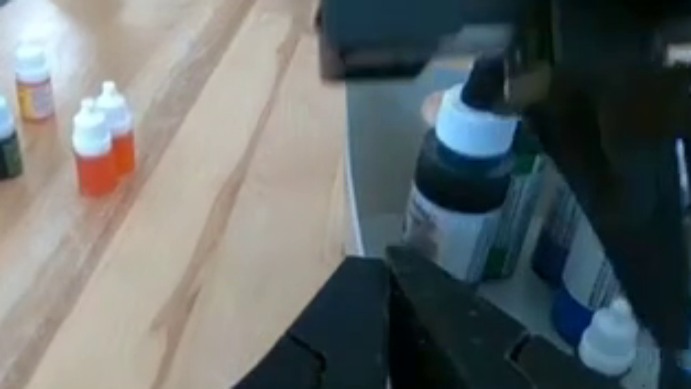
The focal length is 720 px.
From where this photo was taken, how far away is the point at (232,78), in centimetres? 45.6 cm
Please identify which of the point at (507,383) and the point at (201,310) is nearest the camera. The point at (507,383)
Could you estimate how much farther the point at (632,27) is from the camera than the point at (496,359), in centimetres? 8.9 cm
